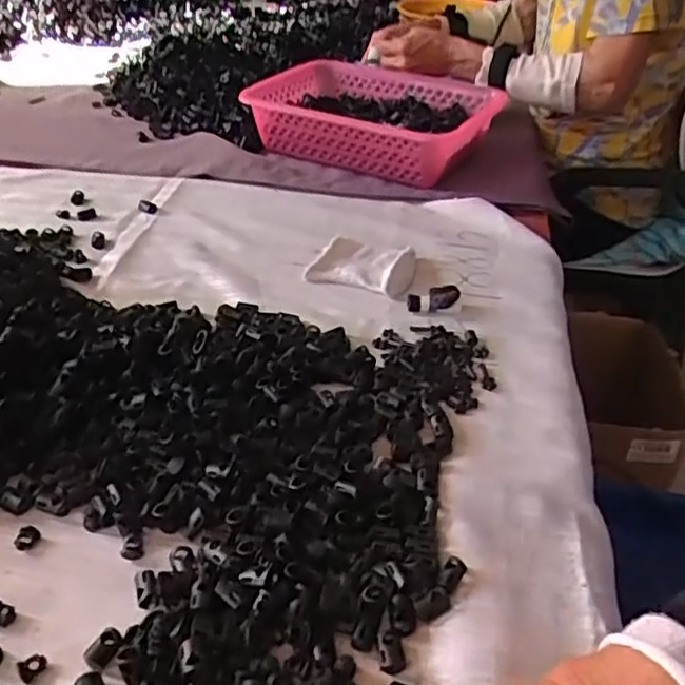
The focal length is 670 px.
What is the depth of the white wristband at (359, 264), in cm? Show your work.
Endpoints: (314, 258), (414, 278)
Real span ≈ 9.7 cm
Apparent span = √((414 - 314)² + (278 - 258)²) = 102 px
Depth = focal length × real span / apparent span = 670 × 9.7 / 102 = 63.7 cm
